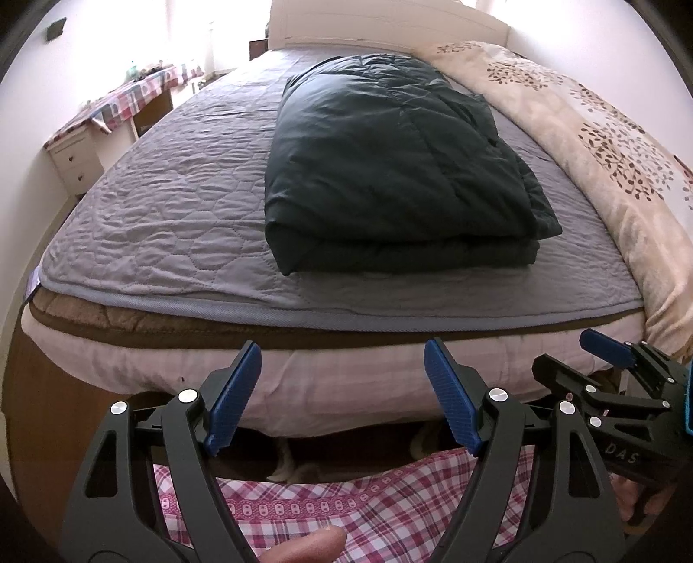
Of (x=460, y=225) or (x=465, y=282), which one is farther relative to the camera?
(x=465, y=282)

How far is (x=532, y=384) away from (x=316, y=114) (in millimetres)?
298

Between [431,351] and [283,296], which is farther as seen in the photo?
[283,296]

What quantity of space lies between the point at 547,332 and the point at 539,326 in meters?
0.015

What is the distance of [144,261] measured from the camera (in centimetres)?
20.6

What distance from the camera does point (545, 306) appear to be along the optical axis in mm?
211

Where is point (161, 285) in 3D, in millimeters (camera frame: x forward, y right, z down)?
(194, -163, 7)

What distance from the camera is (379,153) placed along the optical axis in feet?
0.508

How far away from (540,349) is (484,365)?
2.85 inches

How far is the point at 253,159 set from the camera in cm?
32.0

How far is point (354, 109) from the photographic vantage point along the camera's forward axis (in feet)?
0.525

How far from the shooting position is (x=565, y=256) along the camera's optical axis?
0.260m

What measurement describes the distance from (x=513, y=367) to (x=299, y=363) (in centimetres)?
18.1

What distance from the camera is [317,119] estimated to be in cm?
16.4

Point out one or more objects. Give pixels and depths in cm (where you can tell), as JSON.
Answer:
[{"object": "cream leaf-patterned duvet", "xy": [607, 143]}, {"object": "dark green puffy jacket", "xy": [390, 173], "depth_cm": 15.4}, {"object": "white headboard", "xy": [381, 21]}, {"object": "plaid cloth", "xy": [108, 116]}, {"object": "grey quilted bedspread", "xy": [173, 208], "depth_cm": 24.9}]

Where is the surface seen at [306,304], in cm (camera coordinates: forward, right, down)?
(18.7, -2.8, 1.9)

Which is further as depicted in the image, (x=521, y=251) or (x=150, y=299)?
(x=521, y=251)

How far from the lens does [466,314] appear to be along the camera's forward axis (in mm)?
198
